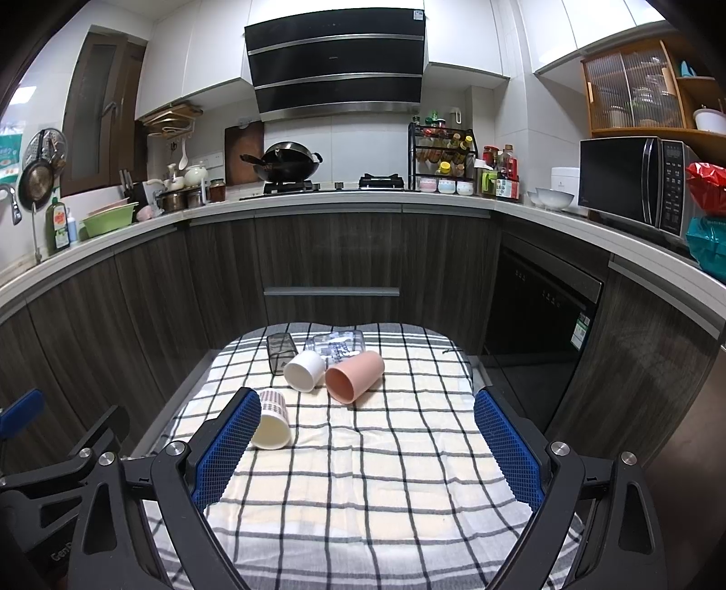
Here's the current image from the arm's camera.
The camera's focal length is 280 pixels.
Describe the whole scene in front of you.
You are in a kitchen with dark wood-grain lower cabinets and white upper ones, with a black range hood above the stove. In front of you is a surface covered with checked fabric, where several cups are lying on their sides. The counters around it hold cookware, bottles, bowls and a microwave.
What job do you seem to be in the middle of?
Handling or sorting cups
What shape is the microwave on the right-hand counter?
It is a rectangular box.
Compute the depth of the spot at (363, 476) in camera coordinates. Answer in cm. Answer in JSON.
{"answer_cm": 35.1}
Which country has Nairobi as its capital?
Kenya
